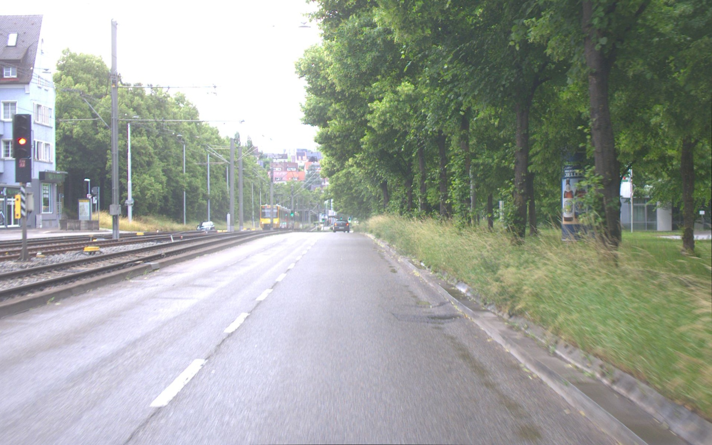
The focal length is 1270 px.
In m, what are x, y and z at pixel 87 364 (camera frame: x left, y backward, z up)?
(2.61, -12.47, -1.43)

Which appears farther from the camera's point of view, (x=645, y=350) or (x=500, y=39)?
(x=500, y=39)

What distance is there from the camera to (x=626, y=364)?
1009 cm

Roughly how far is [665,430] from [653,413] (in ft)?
1.88

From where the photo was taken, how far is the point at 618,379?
992 centimetres

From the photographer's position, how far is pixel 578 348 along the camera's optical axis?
40.1 ft

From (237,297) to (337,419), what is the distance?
12967mm

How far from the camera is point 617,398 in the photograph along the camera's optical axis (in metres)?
9.81

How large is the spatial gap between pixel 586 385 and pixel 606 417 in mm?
1449

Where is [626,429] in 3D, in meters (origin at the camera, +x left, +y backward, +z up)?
(-1.84, -8.56, -1.41)

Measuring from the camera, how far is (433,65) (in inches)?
1193

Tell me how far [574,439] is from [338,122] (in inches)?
1923

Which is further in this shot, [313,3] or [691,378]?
[313,3]

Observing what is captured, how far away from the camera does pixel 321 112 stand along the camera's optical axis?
56.5 meters

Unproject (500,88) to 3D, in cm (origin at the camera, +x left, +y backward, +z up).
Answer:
(-308, -2656, 270)

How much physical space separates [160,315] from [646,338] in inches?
379

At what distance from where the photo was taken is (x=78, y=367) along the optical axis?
1222 cm

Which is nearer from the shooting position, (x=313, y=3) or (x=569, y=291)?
(x=569, y=291)

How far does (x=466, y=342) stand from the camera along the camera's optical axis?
1549cm

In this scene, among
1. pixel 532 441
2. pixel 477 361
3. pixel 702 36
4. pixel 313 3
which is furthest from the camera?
pixel 702 36

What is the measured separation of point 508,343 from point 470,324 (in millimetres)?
3122

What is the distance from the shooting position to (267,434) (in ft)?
29.1

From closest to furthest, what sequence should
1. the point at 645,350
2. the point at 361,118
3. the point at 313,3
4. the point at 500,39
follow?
the point at 645,350, the point at 313,3, the point at 500,39, the point at 361,118
